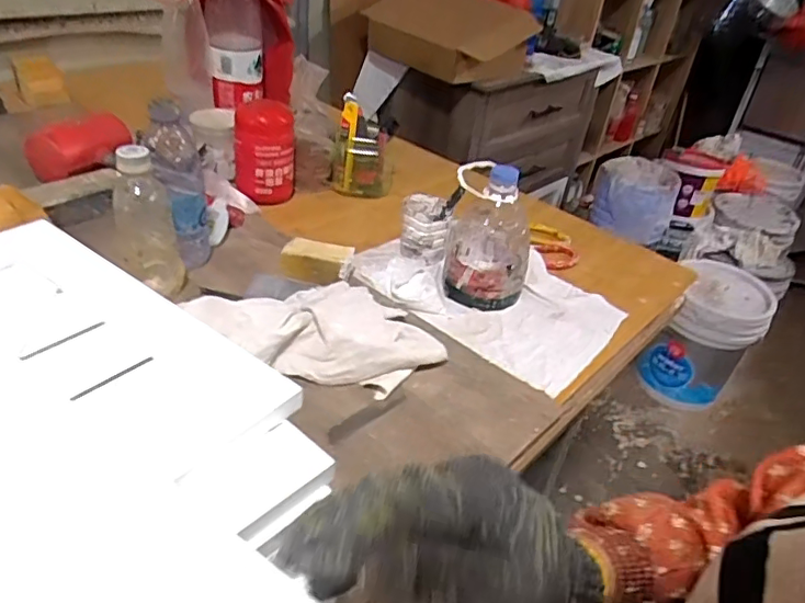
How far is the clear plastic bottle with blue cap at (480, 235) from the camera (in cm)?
75.6
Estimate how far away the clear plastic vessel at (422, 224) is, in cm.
82.7
